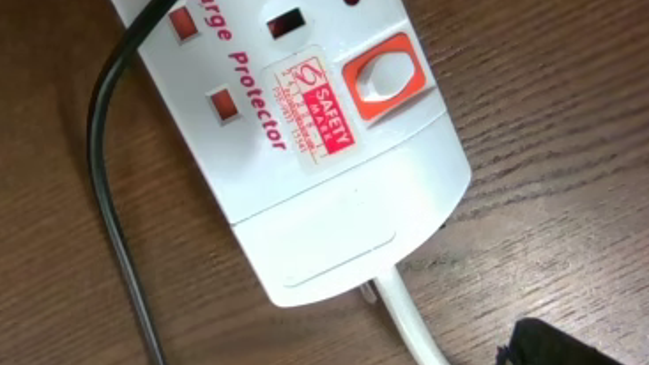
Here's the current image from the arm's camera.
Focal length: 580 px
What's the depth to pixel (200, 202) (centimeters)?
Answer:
17.8 centimeters
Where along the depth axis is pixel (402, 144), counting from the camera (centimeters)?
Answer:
16.1 centimeters
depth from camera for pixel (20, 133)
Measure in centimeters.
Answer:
16.1 centimeters
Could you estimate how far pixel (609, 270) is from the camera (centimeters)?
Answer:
21.0 centimeters
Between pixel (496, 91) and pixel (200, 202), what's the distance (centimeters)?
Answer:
9.7 centimeters
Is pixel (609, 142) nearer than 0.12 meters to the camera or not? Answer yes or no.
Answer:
no
